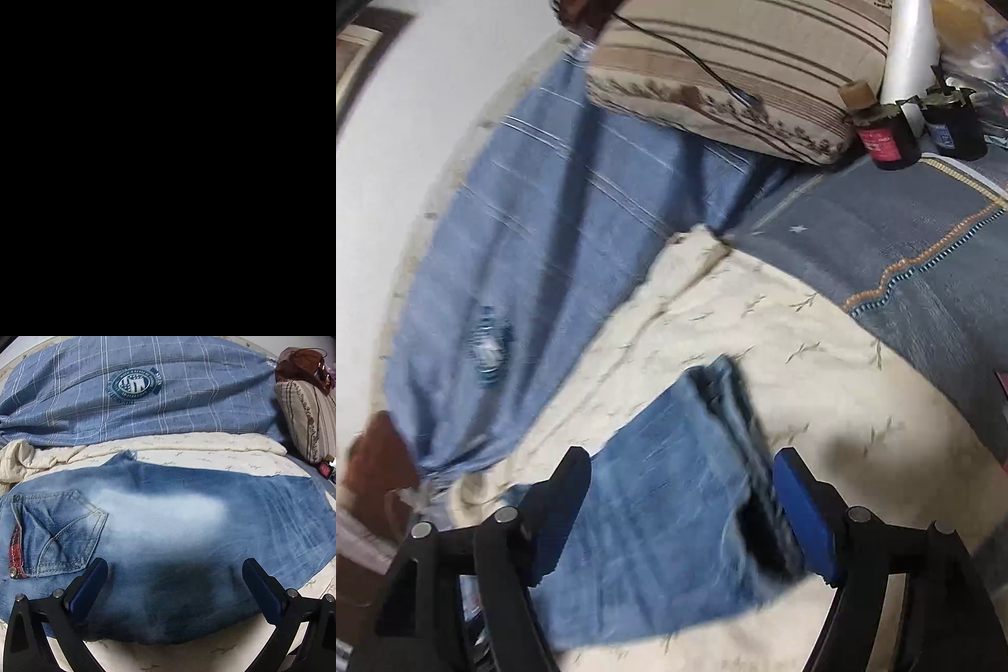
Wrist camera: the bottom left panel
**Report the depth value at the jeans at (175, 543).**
roughly 14.3 centimeters

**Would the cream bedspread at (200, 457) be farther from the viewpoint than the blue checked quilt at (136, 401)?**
no

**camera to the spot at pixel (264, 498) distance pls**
roughly 18.4 centimeters

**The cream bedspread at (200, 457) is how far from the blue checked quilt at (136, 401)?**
roughly 25.1 centimeters

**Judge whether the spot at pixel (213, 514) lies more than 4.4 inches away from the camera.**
yes

